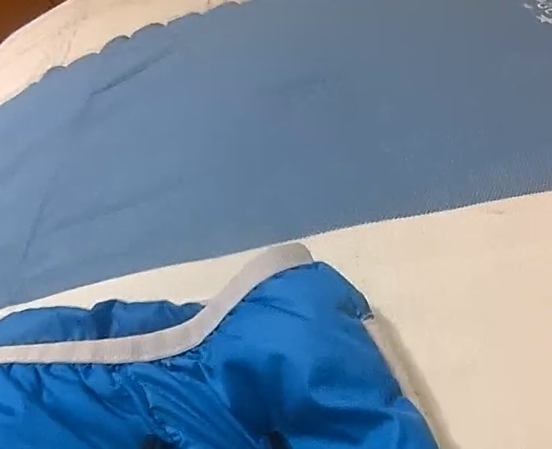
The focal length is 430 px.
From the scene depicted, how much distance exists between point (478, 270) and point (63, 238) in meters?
0.183

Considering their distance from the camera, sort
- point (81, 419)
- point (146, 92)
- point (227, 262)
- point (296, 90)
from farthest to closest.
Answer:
point (146, 92) > point (296, 90) > point (227, 262) > point (81, 419)

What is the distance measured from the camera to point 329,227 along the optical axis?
0.513 feet

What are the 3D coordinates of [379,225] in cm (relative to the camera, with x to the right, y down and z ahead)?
(3.7, -0.1, 15.2)

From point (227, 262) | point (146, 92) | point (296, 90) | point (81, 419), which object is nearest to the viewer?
point (81, 419)

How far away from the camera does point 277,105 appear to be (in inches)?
8.60

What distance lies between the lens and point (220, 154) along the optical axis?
20.1 cm

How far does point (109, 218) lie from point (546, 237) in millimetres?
186

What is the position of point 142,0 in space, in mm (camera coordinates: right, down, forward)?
(-151, -297, 473)

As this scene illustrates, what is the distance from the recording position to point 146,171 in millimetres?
209

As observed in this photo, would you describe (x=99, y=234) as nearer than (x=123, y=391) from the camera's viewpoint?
No

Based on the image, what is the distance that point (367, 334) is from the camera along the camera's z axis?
0.111 meters

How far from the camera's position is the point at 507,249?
13.4 cm

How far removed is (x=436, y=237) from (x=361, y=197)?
0.033 metres

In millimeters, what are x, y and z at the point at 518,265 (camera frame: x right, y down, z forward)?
(84, 8, 130)

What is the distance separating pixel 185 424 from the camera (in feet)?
0.335

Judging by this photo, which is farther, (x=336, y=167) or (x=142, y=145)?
(x=142, y=145)

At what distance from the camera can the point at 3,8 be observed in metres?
1.439

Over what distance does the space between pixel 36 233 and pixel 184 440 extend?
157 millimetres

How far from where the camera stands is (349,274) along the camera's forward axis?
14.1cm

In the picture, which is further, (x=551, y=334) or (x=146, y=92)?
(x=146, y=92)

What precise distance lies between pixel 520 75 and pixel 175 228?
0.204 m

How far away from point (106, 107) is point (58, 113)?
5.6 centimetres
